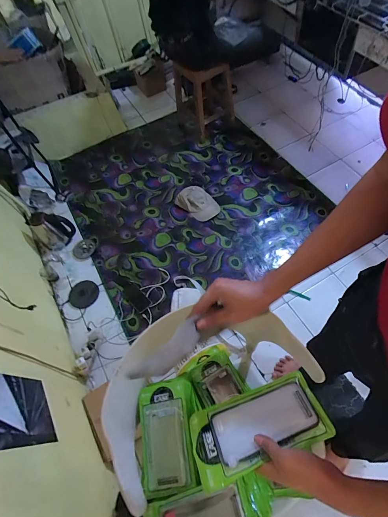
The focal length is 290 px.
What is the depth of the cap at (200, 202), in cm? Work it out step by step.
Opposite edges: (182, 189), (214, 217)
Real size ≈ 25.1 cm
Size in the image = √((214 − 182)² + (217 − 189)²) = 43 px
Depth = focal length × real size ÷ size in the image = 290 × 25.1 ÷ 43 = 169.3 cm
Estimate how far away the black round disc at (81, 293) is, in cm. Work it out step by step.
Opposite edges: (68, 294), (99, 294)
Real size ≈ 15.7 cm
Size in the image = 99 − 68 = 31 px
Depth = focal length × real size ÷ size in the image = 290 × 15.7 ÷ 31 = 146.9 cm
